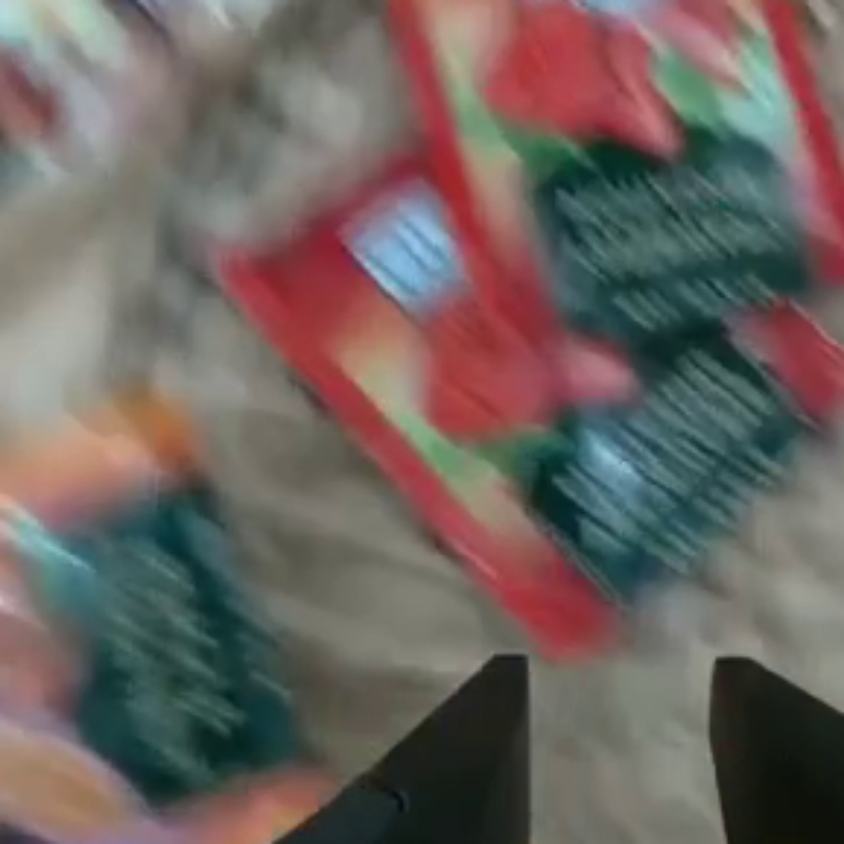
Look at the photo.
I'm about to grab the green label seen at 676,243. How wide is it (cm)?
Around 2.6 cm across.
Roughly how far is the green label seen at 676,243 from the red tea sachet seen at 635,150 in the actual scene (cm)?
Best guess: 1.5 cm.
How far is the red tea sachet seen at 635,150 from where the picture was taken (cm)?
It's 14.0 cm away.
